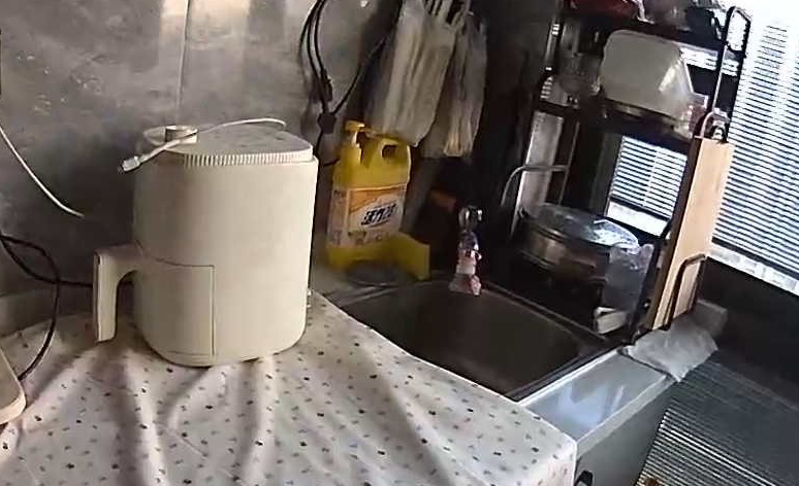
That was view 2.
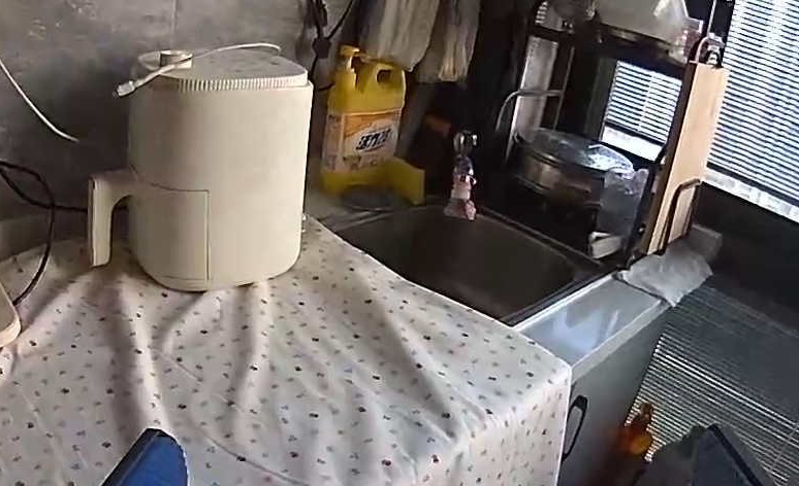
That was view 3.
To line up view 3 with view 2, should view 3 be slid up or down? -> down
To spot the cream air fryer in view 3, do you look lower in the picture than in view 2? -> no
